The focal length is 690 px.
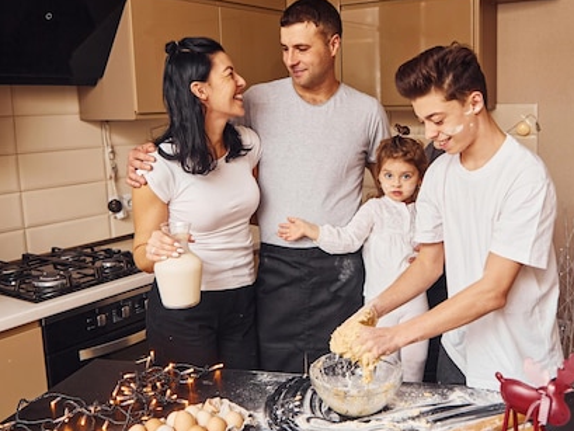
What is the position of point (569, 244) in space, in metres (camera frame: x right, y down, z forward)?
(1.36, 0.14, 3.24)

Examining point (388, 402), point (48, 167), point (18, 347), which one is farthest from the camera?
point (48, 167)

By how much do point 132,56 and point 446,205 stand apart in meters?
1.50

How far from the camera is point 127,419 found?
4.81 ft

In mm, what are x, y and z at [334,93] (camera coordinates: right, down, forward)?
(167, -426, 2399)

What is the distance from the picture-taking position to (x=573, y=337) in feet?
10.5

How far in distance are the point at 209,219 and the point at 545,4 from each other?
6.81 feet

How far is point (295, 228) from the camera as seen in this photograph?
2293mm

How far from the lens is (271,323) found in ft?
7.96

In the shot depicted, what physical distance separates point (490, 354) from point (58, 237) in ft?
6.40

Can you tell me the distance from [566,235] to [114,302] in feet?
6.91

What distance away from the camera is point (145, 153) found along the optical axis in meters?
2.03

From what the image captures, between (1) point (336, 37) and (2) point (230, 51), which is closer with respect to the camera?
(1) point (336, 37)

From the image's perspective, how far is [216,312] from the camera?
7.13 ft

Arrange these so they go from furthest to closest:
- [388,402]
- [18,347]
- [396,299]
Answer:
1. [18,347]
2. [396,299]
3. [388,402]

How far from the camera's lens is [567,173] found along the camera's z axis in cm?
324

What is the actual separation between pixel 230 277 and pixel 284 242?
284mm

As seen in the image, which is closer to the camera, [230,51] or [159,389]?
[159,389]

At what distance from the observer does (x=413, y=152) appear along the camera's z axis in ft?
7.47

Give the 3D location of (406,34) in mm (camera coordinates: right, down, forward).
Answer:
(564, -857, 3223)

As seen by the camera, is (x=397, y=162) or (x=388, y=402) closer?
(x=388, y=402)

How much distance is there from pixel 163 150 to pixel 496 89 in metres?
1.99

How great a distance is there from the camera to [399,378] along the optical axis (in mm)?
1467
